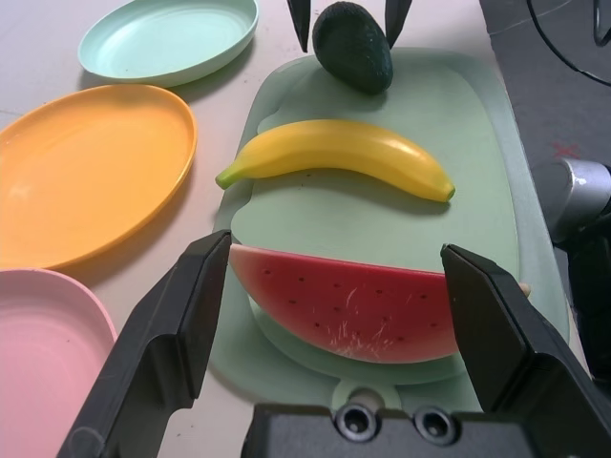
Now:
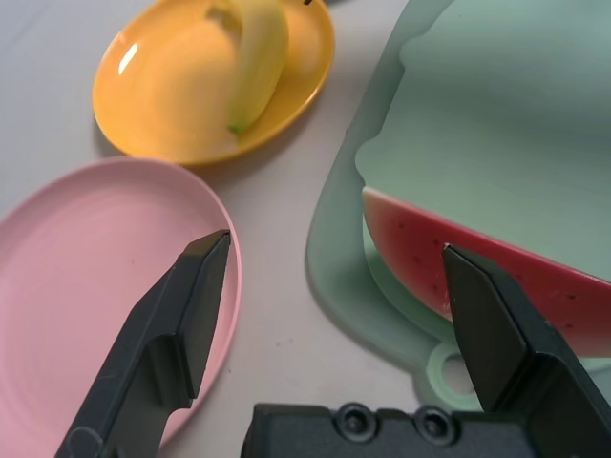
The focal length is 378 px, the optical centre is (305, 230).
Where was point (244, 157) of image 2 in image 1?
[120, 247]
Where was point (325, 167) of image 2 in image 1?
hidden
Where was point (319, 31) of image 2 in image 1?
[181, 123]
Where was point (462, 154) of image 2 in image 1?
[326, 203]
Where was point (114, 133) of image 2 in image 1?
out of view
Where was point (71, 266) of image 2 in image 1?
out of view
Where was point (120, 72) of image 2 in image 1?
out of view
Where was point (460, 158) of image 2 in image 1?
[325, 207]
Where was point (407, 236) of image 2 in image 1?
[268, 274]
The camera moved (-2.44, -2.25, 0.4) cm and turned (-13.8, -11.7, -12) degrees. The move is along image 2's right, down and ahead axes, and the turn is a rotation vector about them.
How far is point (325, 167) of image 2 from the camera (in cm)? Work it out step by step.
Same point in image 1: hidden, so can't triangulate
Depth by eye ≈ 26.5 cm
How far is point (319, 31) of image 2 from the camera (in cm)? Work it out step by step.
Same point in image 1: (181, 123)
Lens distortion: small
Corrected for the turn = (181, 123) rotated by (13.8, 11.7, 12) degrees = (289, 5)
Parallax in x = 289 - 319 = -30 px
Pixels from centre = 289 - 305 = -16 px
Depth = (focal length · move right - pixels from centre · move ahead) / parallax = (378 · (-2.44) - (-16) · 0.4) / (-30) = (-922.32 - (-6.4)) / (-30) = -915.92 / (-30) = 30.5 cm
